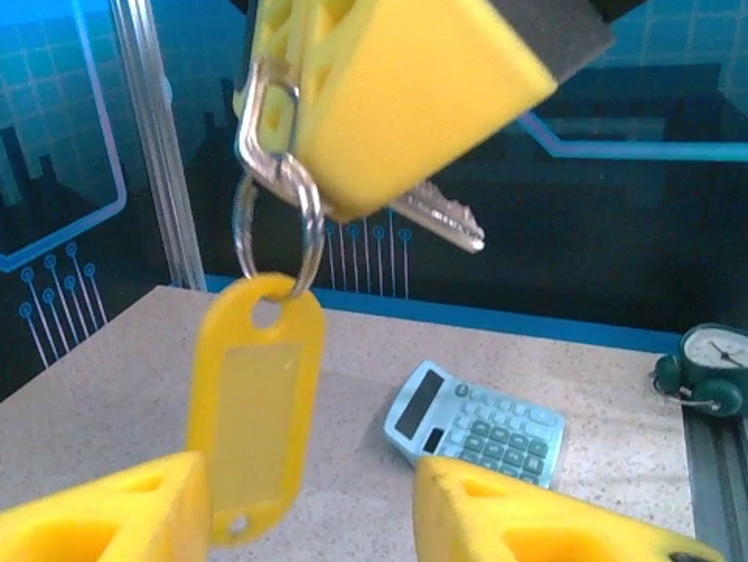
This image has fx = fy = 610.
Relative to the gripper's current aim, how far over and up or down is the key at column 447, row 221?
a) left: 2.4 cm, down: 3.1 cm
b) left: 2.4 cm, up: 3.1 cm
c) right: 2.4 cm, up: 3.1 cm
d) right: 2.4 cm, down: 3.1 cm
c)
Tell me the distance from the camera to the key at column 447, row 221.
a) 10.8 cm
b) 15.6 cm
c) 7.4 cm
a)
